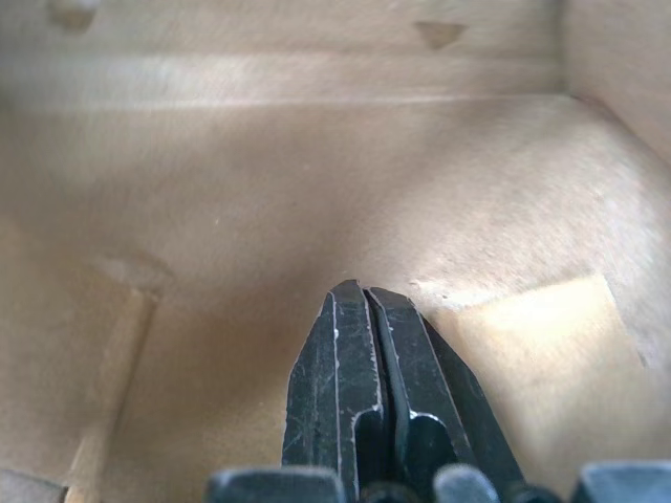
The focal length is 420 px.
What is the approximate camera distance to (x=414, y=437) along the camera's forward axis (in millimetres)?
61

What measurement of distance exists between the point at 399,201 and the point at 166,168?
7.0 centimetres

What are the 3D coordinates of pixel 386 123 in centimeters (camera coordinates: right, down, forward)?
(1.7, -3.9, 12.6)

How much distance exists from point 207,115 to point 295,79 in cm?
3.0

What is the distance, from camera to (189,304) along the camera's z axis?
0.108 meters

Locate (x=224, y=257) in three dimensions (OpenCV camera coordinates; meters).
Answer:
(-0.029, 0.002, 0.112)

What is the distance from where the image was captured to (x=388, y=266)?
0.360 feet

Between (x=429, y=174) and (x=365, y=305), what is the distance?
0.056m

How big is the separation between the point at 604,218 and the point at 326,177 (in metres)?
0.074

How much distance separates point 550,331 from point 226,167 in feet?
0.317

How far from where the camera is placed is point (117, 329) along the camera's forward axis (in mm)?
104

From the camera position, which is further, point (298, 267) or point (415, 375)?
point (298, 267)

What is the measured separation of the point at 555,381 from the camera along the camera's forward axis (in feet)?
0.290

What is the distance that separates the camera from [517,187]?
4.47 inches

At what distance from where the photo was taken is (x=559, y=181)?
0.368ft

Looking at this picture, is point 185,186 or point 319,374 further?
point 185,186

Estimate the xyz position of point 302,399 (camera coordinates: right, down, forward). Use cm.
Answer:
(-0.4, 2.4, 6.6)

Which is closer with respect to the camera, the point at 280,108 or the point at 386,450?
the point at 386,450

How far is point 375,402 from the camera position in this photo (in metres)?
0.061

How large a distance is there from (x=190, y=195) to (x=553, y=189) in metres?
0.102

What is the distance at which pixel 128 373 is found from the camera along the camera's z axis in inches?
3.93
